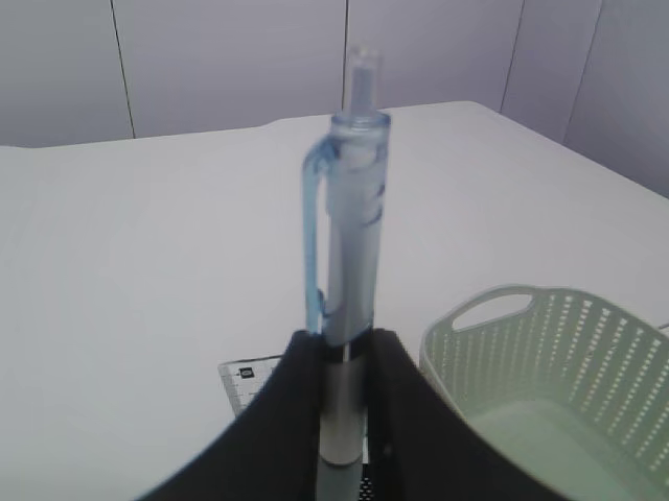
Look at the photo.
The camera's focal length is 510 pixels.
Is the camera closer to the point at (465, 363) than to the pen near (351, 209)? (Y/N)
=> N
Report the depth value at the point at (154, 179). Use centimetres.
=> about 64.3 centimetres
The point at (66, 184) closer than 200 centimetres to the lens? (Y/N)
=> Y
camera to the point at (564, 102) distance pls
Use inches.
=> about 38.3 inches
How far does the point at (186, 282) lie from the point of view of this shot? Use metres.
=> about 0.473 metres
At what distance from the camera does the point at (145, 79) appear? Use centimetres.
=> about 86.1 centimetres
